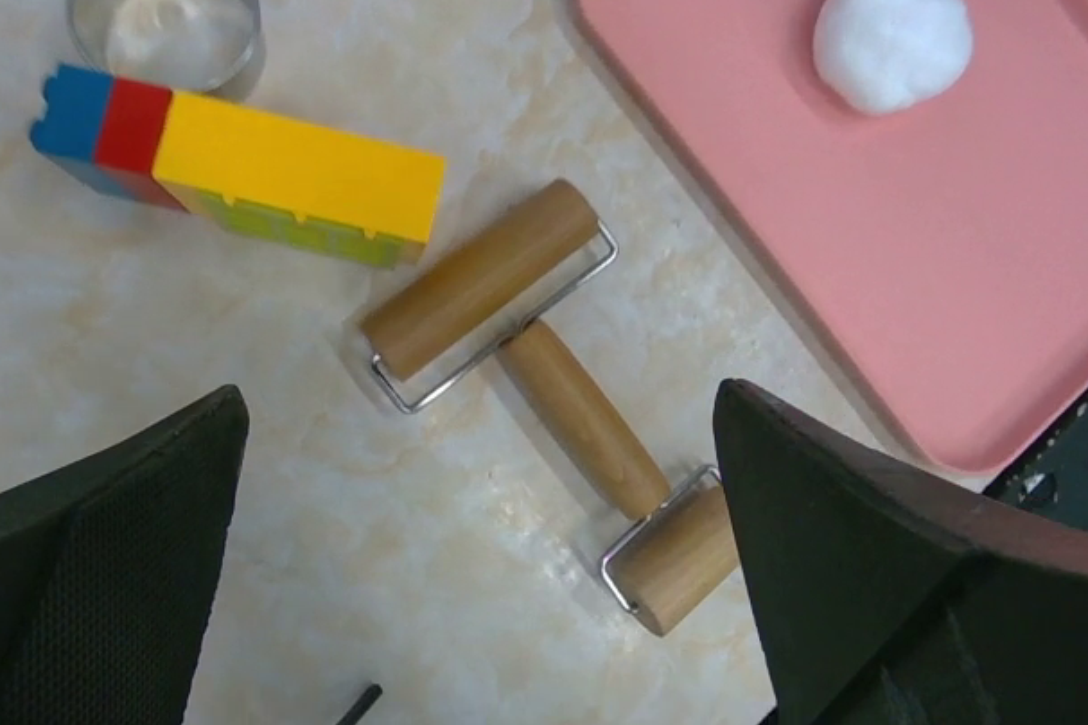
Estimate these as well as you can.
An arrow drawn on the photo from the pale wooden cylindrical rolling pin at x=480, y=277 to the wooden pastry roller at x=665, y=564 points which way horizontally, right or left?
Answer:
Right
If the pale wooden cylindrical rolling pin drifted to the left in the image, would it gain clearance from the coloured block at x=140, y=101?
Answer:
No
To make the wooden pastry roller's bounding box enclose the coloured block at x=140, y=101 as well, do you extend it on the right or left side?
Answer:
Left
